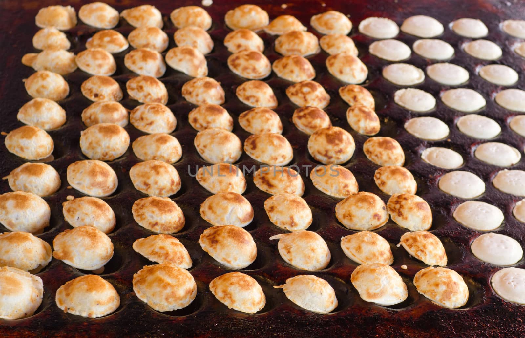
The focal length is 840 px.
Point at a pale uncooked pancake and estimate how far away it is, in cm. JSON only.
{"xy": [479, 216], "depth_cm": 68.5}
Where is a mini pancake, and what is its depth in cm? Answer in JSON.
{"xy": [310, 293], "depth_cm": 60.2}
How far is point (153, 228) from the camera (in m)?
0.65
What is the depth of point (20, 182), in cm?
66.1
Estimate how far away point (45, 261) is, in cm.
61.3
